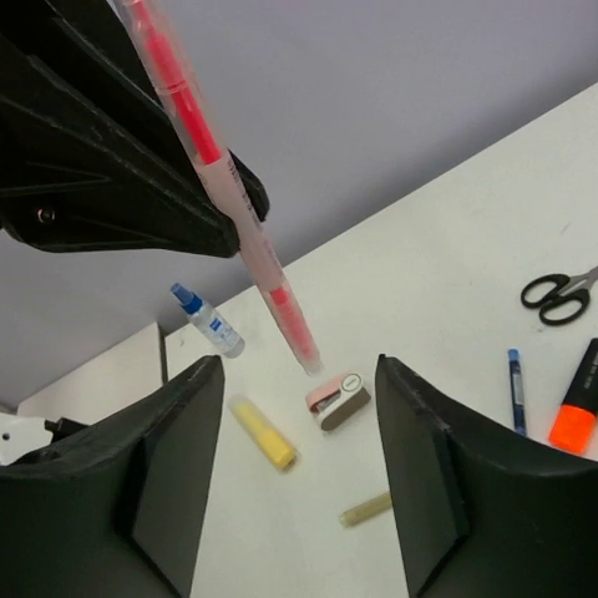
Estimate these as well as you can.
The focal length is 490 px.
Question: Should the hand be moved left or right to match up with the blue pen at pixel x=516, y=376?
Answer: right

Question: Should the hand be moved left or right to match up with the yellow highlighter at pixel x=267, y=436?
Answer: left

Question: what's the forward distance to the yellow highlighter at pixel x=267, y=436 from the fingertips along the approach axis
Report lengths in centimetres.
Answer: about 14.5 centimetres

